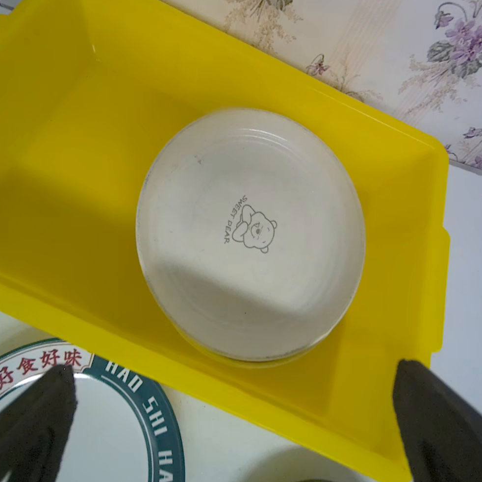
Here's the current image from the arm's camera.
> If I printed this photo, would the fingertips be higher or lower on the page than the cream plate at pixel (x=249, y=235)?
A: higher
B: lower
B
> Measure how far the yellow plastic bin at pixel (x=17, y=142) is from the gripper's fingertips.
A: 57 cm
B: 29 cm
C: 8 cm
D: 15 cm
B
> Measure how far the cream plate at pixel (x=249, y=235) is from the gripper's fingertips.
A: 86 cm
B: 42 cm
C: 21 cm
C
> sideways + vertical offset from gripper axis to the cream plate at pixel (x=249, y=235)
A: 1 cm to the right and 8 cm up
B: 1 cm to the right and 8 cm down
B
